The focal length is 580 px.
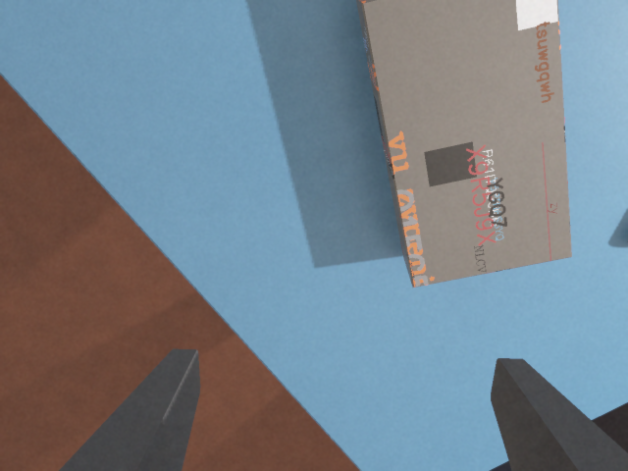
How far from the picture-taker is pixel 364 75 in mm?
284

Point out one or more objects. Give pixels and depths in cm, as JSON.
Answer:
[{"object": "box", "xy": [471, 131], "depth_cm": 25.7}]

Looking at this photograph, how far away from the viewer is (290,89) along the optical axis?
0.942 feet

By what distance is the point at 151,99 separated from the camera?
0.950 ft

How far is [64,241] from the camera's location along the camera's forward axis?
124.0 cm

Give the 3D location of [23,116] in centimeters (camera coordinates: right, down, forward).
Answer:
(-57.1, -23.4, 113.2)

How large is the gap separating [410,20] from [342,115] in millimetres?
66

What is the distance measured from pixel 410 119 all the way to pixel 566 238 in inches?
3.84

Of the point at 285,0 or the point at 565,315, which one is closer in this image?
the point at 285,0

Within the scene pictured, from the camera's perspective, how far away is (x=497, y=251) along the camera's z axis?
28.0cm

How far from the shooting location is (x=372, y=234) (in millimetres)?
318

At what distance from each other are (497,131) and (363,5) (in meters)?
0.081

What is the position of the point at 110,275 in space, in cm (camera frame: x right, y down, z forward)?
(-44.9, 8.8, 127.2)

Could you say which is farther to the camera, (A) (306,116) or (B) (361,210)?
(B) (361,210)

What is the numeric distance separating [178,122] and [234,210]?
55 millimetres

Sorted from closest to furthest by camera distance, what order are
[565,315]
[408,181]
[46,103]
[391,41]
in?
[391,41] < [408,181] < [46,103] < [565,315]

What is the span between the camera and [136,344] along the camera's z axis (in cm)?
134.5

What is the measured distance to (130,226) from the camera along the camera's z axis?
4.017 feet
